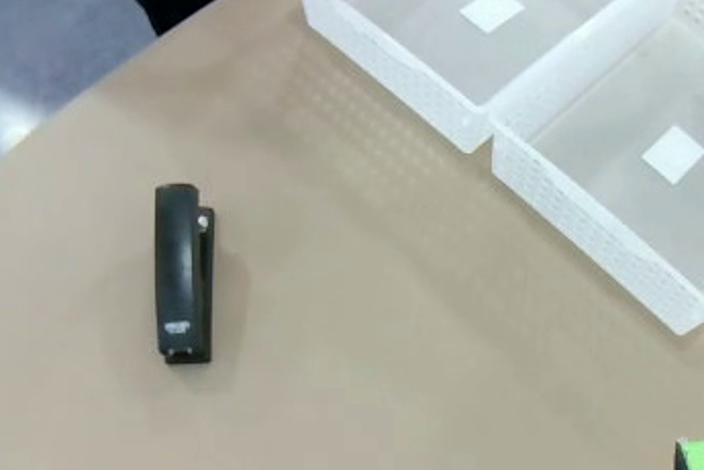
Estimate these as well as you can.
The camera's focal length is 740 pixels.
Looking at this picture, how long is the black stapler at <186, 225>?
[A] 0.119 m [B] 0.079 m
A
